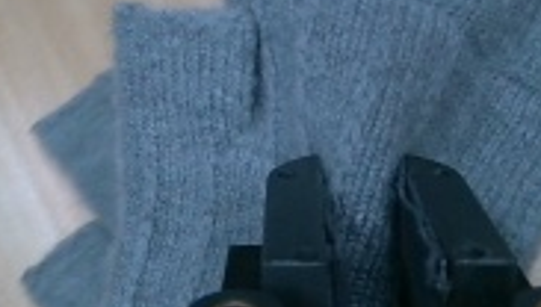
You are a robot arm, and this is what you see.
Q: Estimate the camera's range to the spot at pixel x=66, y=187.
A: 20.6 centimeters.
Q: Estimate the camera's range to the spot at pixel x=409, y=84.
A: 10.4 centimeters.
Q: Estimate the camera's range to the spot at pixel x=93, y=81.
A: 21.1 centimeters.
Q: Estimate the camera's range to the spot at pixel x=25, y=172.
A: 20.9 centimeters.
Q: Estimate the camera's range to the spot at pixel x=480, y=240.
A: 7.7 centimeters.
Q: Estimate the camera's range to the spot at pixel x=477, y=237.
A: 7.7 centimeters.
